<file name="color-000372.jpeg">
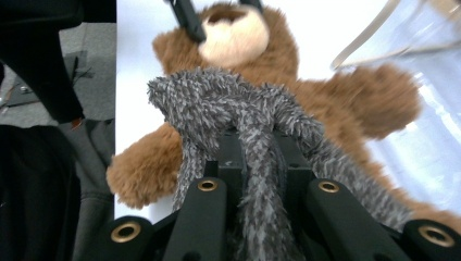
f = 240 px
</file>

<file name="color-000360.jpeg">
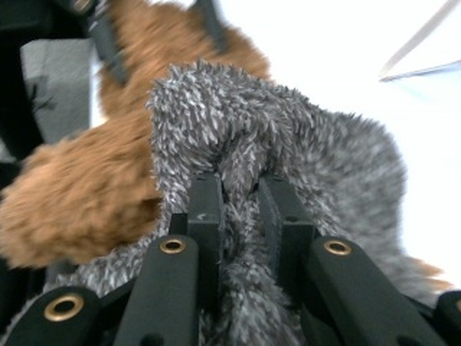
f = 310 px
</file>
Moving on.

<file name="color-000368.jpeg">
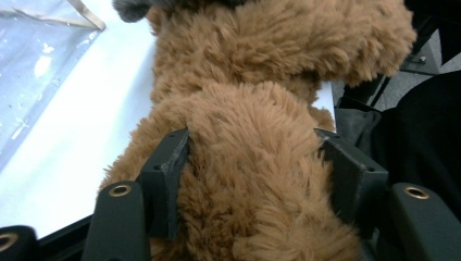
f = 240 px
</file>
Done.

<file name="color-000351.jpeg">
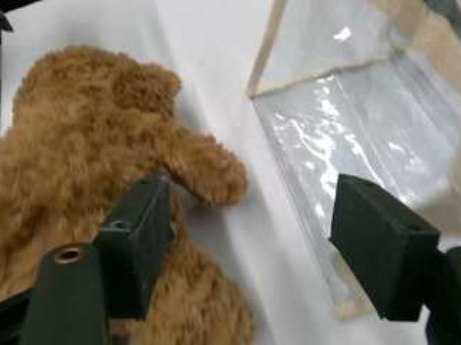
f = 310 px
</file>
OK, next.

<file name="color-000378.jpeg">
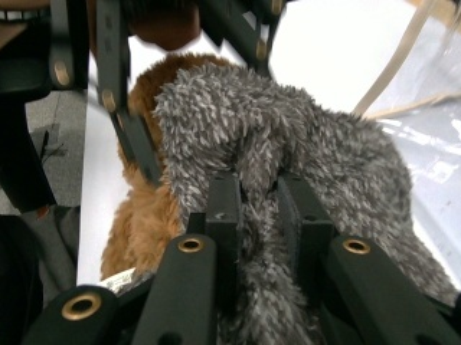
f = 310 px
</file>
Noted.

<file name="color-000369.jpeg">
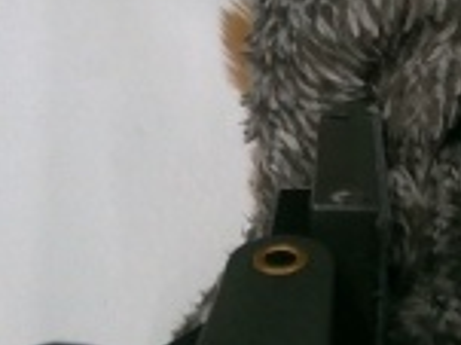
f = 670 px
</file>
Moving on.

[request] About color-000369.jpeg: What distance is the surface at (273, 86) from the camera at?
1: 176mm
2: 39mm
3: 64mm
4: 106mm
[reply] 4
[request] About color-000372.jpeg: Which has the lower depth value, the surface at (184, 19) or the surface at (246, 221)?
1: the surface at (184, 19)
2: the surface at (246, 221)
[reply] 2
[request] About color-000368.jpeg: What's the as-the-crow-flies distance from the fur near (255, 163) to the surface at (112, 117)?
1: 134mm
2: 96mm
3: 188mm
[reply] 3
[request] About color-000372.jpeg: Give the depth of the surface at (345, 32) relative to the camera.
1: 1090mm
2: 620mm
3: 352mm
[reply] 3
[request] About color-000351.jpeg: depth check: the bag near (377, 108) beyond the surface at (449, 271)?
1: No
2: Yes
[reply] 2
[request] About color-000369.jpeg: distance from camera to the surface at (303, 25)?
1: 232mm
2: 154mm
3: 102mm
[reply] 3
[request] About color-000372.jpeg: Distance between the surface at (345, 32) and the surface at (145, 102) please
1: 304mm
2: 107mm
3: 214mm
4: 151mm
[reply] 1
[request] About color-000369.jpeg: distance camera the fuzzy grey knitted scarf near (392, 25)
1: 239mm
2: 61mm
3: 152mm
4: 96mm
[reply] 4
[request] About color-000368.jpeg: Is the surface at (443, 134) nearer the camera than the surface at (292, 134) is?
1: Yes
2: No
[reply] 2
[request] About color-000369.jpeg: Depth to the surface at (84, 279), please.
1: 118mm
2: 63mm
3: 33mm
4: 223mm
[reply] 4
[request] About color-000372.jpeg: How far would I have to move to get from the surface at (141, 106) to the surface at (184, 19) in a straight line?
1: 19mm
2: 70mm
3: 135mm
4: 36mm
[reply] 3
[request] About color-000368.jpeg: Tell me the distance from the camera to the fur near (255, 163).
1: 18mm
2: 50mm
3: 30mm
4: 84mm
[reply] 4
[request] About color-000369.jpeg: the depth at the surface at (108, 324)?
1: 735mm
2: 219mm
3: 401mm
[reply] 2
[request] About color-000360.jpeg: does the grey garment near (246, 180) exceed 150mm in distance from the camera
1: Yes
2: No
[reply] 2
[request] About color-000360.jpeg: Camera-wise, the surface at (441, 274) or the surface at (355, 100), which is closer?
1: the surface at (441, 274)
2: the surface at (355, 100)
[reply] 1
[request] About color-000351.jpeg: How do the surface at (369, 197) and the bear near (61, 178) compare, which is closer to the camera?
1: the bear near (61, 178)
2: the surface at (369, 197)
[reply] 2
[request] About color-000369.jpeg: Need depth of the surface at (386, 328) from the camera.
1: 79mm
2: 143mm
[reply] 1
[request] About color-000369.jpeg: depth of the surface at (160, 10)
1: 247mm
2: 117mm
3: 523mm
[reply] 1
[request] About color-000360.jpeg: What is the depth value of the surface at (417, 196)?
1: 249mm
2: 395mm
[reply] 1
